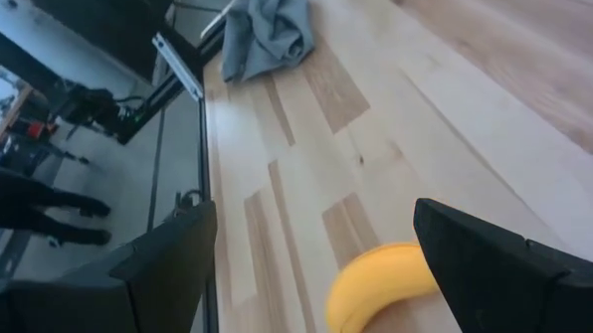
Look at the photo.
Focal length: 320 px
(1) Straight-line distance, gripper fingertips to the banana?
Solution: 12.2 centimeters
